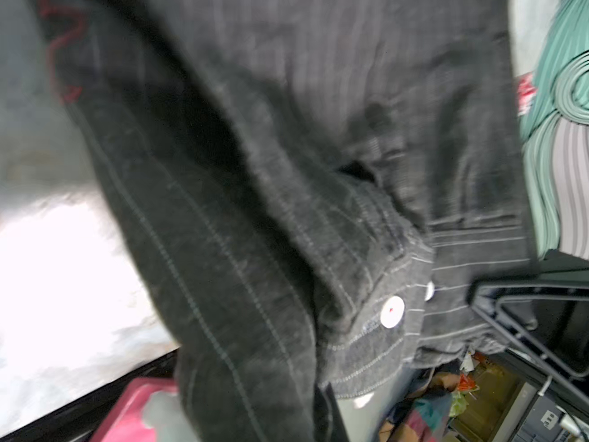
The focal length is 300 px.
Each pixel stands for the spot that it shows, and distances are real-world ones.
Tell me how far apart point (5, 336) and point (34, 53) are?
10.0cm

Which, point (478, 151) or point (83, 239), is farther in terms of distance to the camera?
point (478, 151)

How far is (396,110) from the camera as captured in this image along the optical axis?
0.14 m

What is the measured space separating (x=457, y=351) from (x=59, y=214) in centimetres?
20.4

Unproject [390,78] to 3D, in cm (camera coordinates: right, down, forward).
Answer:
(4.5, -6.2, 13.7)

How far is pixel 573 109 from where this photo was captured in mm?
515

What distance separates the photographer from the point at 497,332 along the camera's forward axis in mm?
173

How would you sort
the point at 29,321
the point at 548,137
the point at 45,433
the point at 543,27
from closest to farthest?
the point at 29,321 < the point at 45,433 < the point at 543,27 < the point at 548,137

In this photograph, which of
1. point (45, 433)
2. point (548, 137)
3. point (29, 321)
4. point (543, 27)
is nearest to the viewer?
point (29, 321)

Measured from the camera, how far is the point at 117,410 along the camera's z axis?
16.1 centimetres

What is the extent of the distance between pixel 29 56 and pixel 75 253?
6.9cm

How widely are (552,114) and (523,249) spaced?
54.8cm

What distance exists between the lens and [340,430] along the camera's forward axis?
7.1 cm

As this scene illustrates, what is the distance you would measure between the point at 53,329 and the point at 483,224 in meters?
0.21

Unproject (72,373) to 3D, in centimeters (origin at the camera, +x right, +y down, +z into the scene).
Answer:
(-10.3, 6.6, 14.7)

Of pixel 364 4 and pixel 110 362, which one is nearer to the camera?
pixel 364 4

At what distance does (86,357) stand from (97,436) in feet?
0.14

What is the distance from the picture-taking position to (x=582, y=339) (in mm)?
163

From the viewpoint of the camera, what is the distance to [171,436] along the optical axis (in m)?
0.19

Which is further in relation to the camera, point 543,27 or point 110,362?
point 543,27

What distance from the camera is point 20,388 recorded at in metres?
0.13

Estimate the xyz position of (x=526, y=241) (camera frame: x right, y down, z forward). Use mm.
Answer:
(127, 10, 162)

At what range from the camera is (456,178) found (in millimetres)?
148
